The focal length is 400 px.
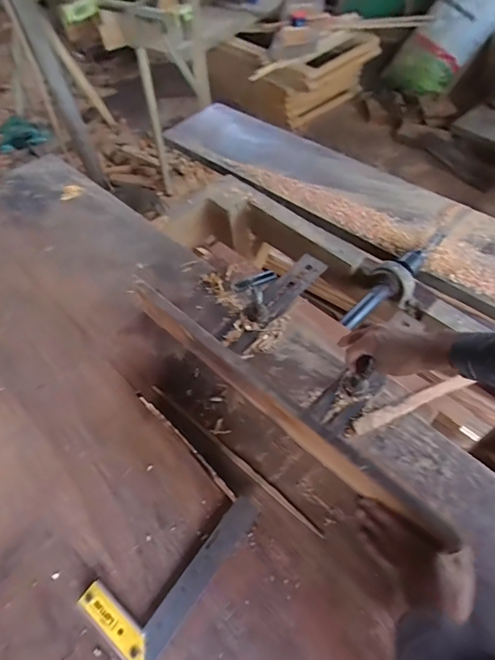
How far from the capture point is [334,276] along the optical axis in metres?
1.080

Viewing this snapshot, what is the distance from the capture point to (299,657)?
520 mm

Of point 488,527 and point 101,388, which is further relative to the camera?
point 101,388

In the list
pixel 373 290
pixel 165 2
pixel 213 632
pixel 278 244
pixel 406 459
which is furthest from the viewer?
pixel 165 2

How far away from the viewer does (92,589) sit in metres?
0.562

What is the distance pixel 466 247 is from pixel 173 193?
1852mm

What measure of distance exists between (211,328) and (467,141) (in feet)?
7.859

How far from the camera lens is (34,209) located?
1.087m

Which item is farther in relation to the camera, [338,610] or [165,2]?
[165,2]

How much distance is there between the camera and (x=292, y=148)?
1390 millimetres

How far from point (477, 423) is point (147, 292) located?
4.031 feet

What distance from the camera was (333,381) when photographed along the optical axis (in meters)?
0.726

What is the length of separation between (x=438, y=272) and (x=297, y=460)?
618 mm

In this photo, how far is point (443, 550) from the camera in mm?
512

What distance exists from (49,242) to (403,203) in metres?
0.965

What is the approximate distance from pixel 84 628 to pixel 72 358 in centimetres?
45.6

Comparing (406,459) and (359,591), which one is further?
(406,459)

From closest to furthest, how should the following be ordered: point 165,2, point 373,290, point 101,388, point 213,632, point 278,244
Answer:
point 213,632, point 101,388, point 373,290, point 278,244, point 165,2

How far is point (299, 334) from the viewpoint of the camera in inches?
31.38

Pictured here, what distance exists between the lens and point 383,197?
117.2 cm

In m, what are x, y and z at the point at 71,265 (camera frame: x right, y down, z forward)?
(-0.427, -0.156, 0.955)

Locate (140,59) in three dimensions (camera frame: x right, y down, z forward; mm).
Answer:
(-560, -1416, 2071)

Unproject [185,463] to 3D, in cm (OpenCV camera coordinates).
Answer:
(-10.5, 22.7, 67.0)
